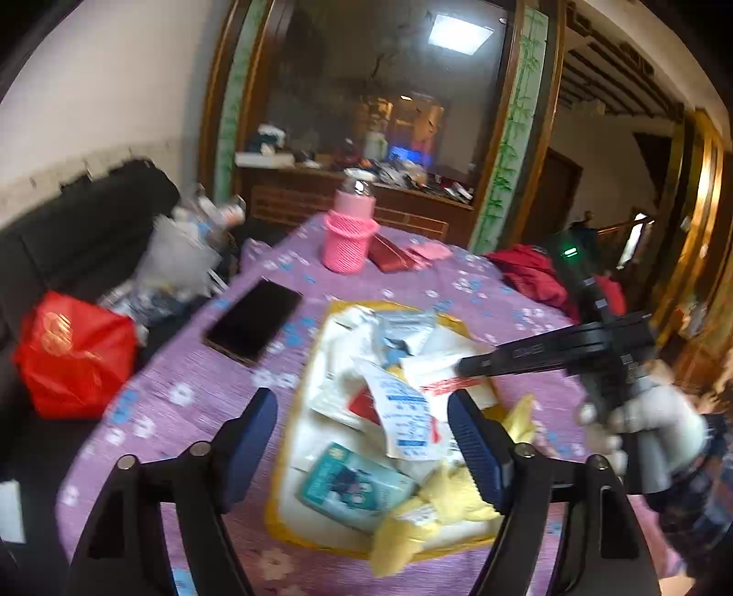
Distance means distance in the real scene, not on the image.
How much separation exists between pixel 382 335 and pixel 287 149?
4.596ft

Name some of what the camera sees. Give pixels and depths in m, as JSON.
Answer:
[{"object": "yellow cloth", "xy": [454, 504], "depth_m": 0.144}, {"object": "white-and-blue packet", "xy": [403, 420], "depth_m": 0.194}, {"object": "black phone", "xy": [254, 319], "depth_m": 0.333}, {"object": "yellow-rimmed tray", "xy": [341, 306], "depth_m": 0.368}, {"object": "bottle", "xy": [348, 239], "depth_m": 0.469}]

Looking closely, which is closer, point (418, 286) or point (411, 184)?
point (418, 286)

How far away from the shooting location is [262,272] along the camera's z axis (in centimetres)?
43.6

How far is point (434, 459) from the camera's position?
18.7cm

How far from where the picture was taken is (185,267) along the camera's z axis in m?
0.764

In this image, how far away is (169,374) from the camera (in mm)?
236

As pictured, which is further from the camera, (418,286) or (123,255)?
(123,255)

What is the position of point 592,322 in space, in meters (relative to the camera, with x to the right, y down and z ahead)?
(0.150, 0.004, 0.139)

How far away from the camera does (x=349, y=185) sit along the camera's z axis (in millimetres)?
438

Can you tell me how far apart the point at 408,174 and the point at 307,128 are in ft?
1.997

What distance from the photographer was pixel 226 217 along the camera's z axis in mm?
1012

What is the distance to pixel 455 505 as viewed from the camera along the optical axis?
0.472 ft

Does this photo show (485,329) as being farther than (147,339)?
No

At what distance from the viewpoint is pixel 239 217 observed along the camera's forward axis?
41.68 inches

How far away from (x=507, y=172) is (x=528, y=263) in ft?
2.942

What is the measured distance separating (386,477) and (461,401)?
124 millimetres

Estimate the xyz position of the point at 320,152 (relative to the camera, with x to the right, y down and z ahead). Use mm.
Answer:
(-223, -866, 1298)
